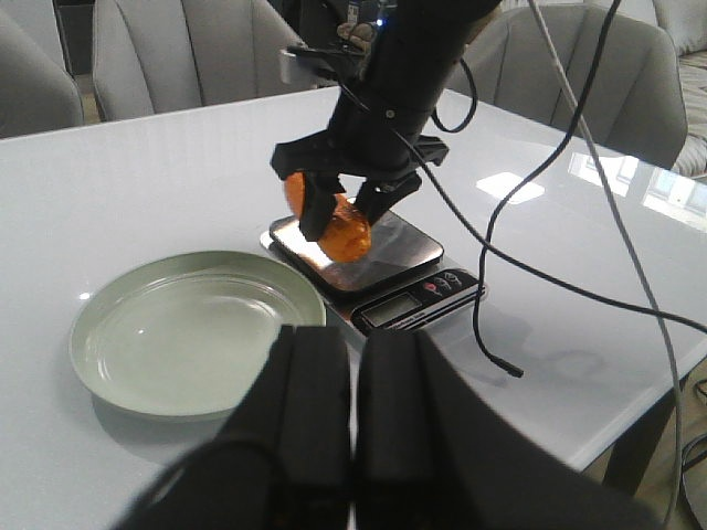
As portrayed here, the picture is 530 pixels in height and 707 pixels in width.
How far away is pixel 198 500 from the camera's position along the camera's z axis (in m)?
0.062

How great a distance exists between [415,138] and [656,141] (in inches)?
32.57

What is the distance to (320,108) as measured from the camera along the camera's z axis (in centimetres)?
99.5

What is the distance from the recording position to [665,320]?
0.533m

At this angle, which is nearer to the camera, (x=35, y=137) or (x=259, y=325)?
(x=259, y=325)

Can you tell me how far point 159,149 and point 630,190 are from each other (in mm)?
683

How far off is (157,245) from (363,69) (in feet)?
1.059

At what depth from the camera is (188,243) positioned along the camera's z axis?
1.951 feet

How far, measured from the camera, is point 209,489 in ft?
0.209

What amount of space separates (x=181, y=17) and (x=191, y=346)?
974mm

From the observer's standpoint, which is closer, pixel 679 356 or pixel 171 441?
pixel 171 441

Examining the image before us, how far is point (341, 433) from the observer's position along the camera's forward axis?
0.258ft

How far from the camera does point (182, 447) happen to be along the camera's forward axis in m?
0.375

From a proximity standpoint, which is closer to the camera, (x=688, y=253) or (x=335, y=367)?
(x=335, y=367)

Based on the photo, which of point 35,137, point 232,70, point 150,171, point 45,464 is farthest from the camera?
point 232,70

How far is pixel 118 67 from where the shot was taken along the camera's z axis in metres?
1.074

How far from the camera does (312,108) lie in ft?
3.256

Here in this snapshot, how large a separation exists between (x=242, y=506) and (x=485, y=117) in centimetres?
100.9

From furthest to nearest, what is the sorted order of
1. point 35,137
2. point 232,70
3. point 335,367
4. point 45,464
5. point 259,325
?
point 232,70 → point 35,137 → point 259,325 → point 45,464 → point 335,367

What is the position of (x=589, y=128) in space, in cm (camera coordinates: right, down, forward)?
(48.6, -23.1, 112.8)

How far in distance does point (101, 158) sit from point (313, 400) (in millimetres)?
777

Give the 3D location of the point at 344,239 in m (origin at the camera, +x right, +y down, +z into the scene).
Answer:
(-0.009, -0.001, 0.453)

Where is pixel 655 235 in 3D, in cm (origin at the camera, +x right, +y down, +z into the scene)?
(37.1, -0.6, 67.3)
